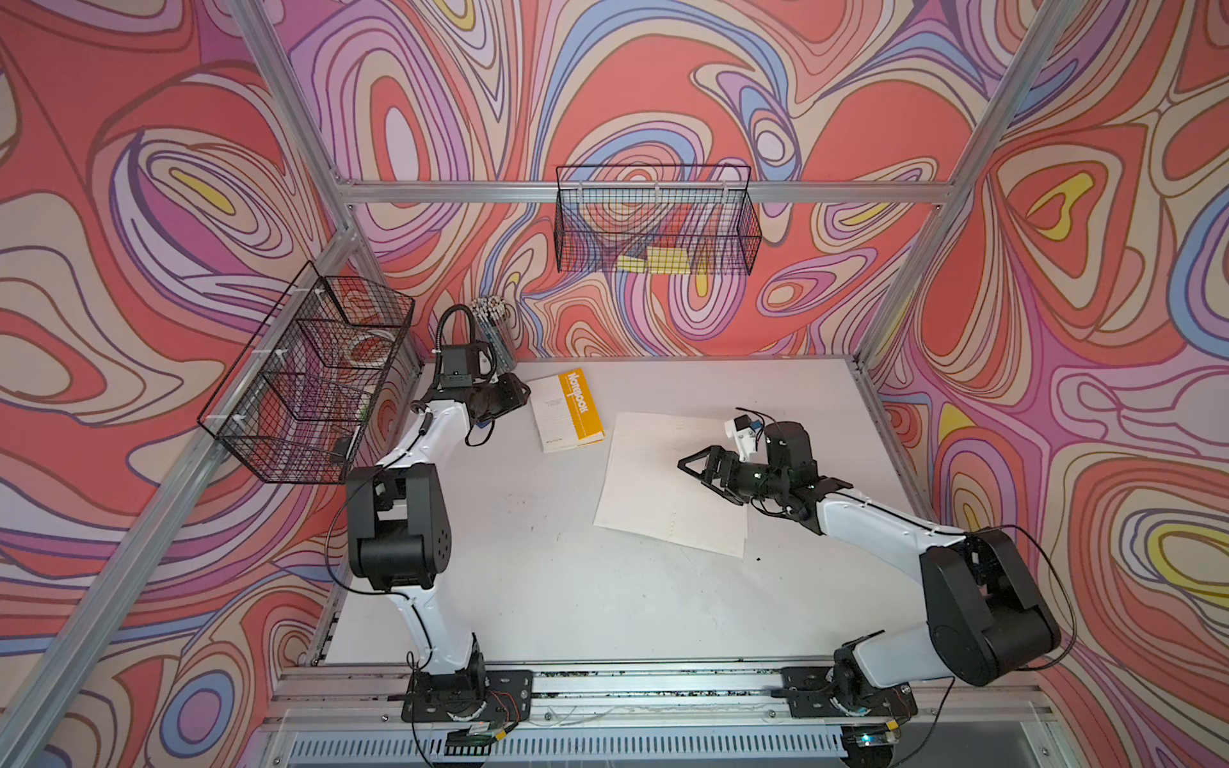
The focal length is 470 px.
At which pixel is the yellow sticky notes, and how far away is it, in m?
(655, 260), 0.837 m
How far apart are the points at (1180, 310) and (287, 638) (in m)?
1.340
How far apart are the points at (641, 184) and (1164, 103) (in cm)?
70.4
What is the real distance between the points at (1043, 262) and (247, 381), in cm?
121.8
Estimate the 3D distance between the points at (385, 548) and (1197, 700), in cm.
94.8
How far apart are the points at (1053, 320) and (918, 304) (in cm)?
34.5
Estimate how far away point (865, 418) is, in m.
1.119
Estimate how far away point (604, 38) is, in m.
0.752
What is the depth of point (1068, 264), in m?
0.694
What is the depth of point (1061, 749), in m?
0.717
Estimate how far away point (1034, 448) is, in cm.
75.1
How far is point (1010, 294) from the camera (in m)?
0.798
